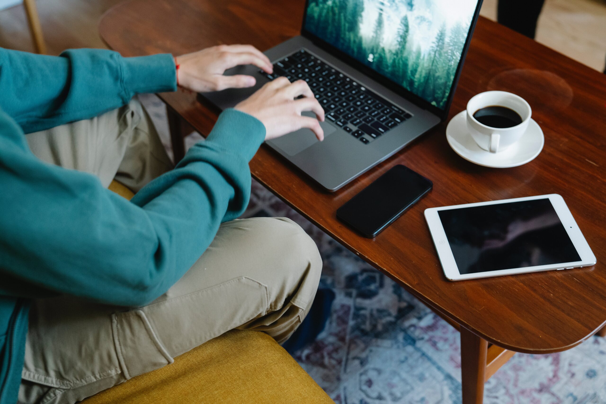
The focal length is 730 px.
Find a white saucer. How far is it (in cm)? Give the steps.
Pixel: (489, 158)
Edge pixels: (446, 137), (541, 149)
Span in the image = √((541 − 446)² + (149 − 137)²) = 96 px
True span ≈ 13.5 cm
Distance = focal length × true span ÷ span in the image = 730 × 13.5 ÷ 96 = 102.7 cm
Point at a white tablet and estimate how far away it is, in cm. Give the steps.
Pixel: (507, 237)
Edge pixels: (433, 237), (583, 237)
Span in the image = 583 − 433 = 150 px
True span ≈ 19.0 cm
Distance = focal length × true span ÷ span in the image = 730 × 19.0 ÷ 150 = 92.5 cm
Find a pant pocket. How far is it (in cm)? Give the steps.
Pixel: (205, 313)
Edge pixels: (130, 372), (267, 292)
Span in the image = √((267 − 130)² + (372 − 292)²) = 159 px
True span ≈ 20.4 cm
Distance = focal length × true span ÷ span in the image = 730 × 20.4 ÷ 159 = 93.7 cm
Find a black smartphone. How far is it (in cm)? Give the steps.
Pixel: (384, 200)
Edge pixels: (346, 223), (423, 176)
Span in the image = √((423 − 346)² + (223 − 176)²) = 90 px
True span ≈ 12.0 cm
Distance = focal length × true span ÷ span in the image = 730 × 12.0 ÷ 90 = 97.3 cm
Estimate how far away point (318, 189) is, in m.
1.012
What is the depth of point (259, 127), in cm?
96.9
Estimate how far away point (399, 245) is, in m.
0.940
